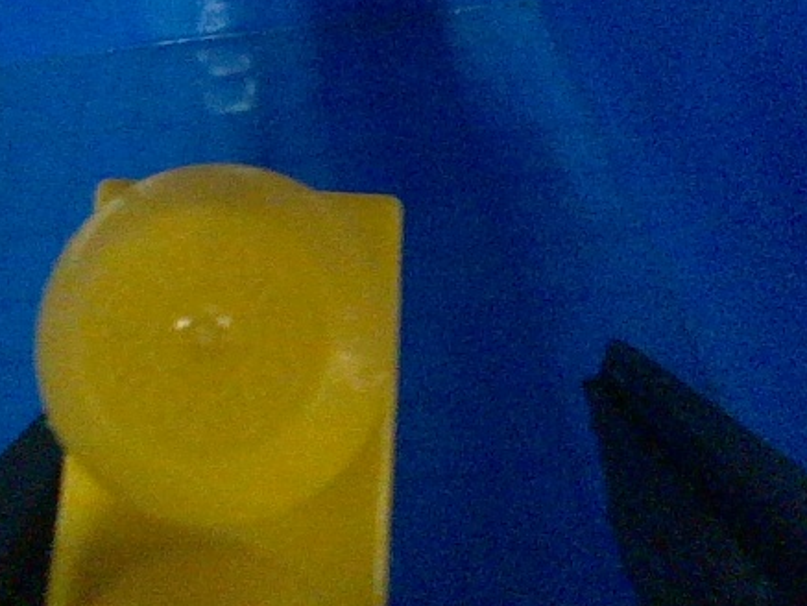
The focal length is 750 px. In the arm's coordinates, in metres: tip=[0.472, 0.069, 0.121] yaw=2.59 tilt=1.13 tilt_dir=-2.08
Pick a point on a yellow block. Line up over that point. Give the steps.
Yellow block: pixel (222, 398)
Spot straight below the gripper: (358, 377)
Offset right in the image ≈ -0.011 m
Offset up in the image ≈ -0.015 m
Image right, in the arm's axes = (cos(yaw), sin(yaw)) = (cos(2.59), sin(2.59)) = (-0.852, 0.524)
Image up, in the arm's axes = (-sin(yaw), cos(yaw)) = (-0.524, -0.852)
Move = offset right × image right + offset up × image up = -0.011 × (-0.852, 0.524) + (-0.015) × (-0.524, -0.852) = (0.017, 0.007) m
Goal = tip + move = (0.472, 0.069) + (0.017, 0.007) = (0.489, 0.076) m
Distance to move = √(0.017² + 0.007²) = 0.018 m
Lined up to begin with (within 0.02 m)? 0.018 < 0.02, so yes
